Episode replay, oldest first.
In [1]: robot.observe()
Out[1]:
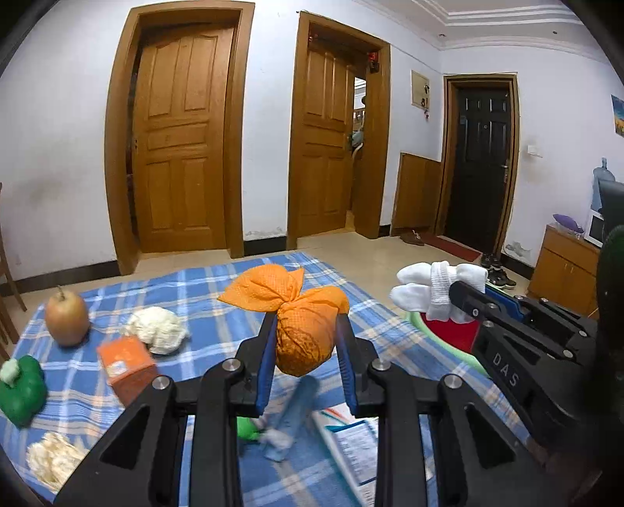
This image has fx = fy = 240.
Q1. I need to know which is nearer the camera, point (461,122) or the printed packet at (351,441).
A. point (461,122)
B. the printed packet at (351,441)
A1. B

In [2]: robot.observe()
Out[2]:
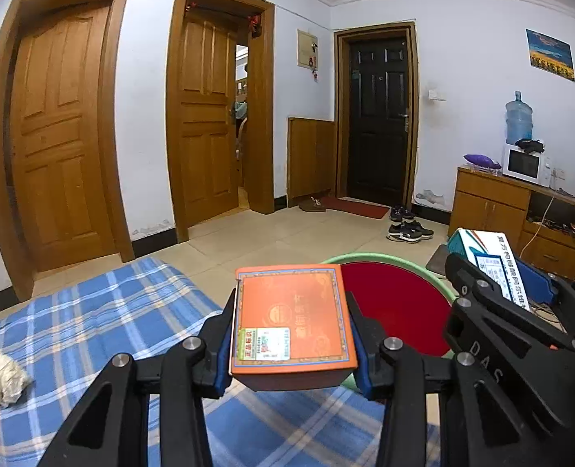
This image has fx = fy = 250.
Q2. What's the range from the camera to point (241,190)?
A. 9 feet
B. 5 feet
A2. A

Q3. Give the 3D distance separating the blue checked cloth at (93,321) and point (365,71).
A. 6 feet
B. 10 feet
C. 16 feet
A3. B

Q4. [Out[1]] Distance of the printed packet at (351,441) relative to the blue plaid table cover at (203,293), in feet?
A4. 1 foot

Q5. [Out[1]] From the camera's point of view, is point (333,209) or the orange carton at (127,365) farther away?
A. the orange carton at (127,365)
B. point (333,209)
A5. B

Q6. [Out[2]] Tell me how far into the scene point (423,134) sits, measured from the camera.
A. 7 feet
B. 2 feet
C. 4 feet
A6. A

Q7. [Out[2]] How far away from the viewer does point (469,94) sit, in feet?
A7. 5 feet

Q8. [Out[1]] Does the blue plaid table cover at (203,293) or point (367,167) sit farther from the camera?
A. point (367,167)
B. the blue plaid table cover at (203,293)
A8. A

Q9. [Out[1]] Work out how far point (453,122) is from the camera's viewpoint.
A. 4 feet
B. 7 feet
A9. B

